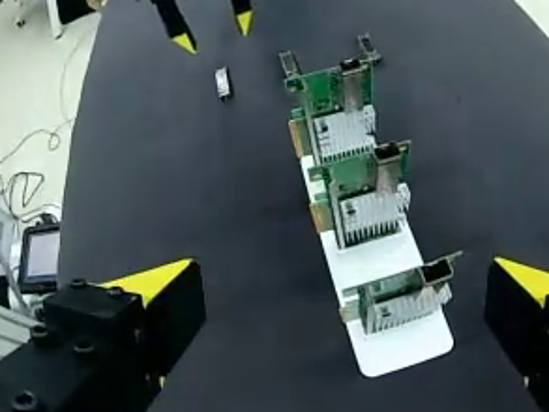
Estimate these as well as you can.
depth at the spot at pixel (330, 115) (inches) = 12
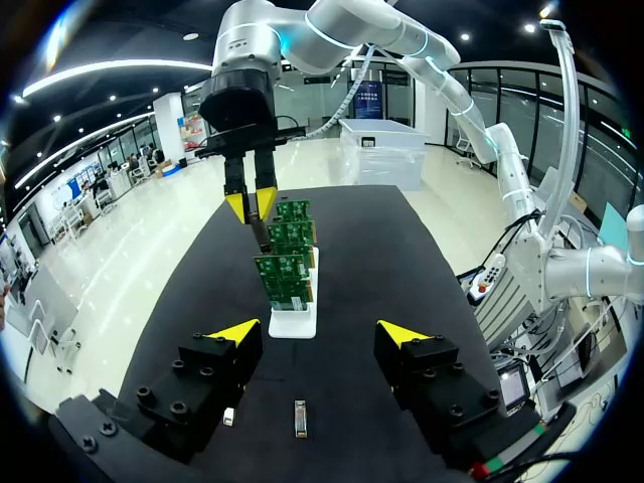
depth at the spot at pixel (443, 223) (inches) = 76
